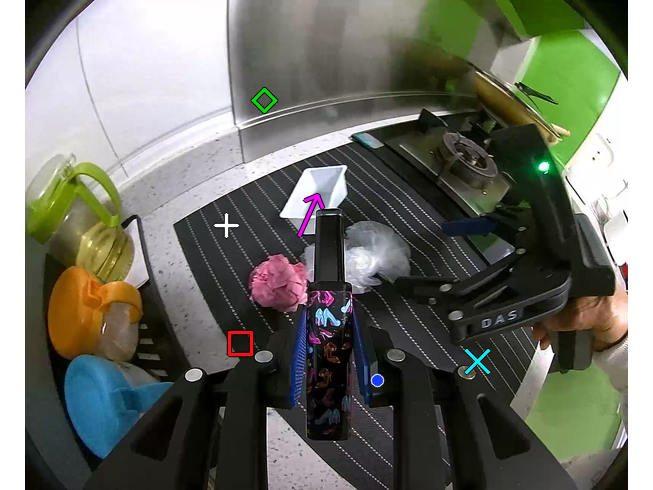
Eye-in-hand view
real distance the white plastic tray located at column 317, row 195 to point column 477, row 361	10.7in
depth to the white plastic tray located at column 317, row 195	10.7in
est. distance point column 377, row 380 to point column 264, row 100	12.5in
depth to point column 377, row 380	2.7in
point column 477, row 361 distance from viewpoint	7.9in
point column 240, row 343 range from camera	7.4in
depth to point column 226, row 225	9.7in
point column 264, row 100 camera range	9.7in
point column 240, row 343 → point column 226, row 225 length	5.2in
